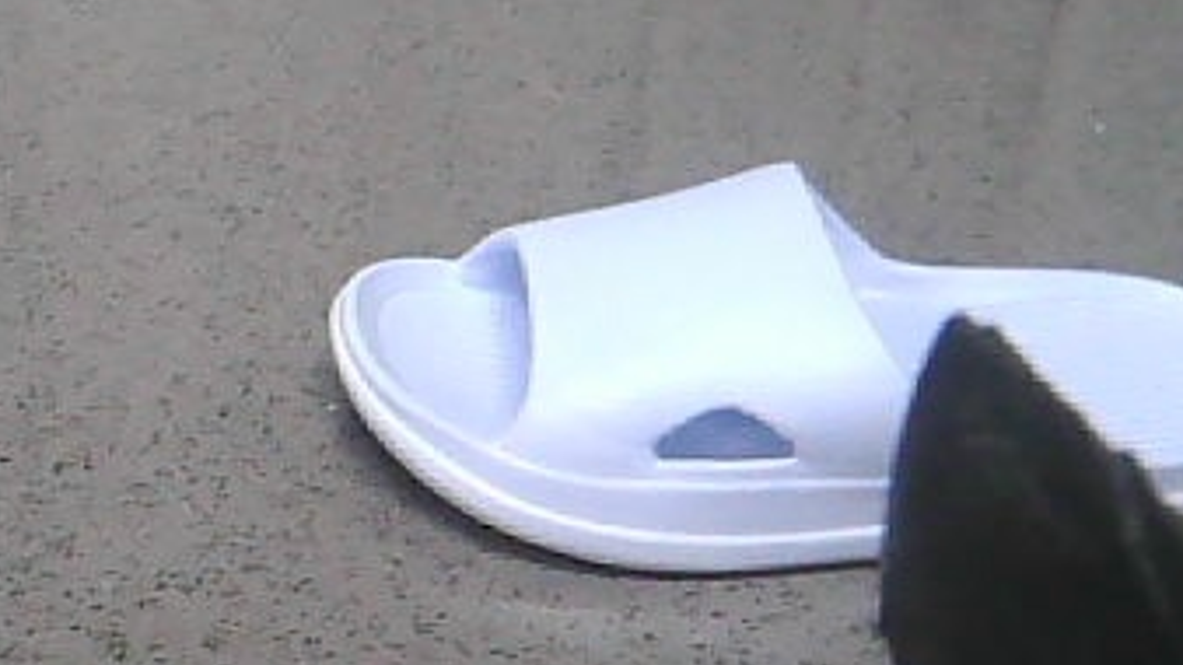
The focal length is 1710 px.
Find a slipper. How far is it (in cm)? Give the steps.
Location: (645, 383)
Opposite edges: (800, 173), (838, 560)
Size in the image = √((838 - 800)² + (560 - 173)²) = 389 px
Actual size ≈ 9.2 cm
Depth = focal length × actual size / size in the image = 1710 × 9.2 / 389 = 40.4 cm
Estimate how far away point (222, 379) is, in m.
0.449
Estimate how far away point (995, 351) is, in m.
0.100
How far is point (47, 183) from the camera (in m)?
0.538
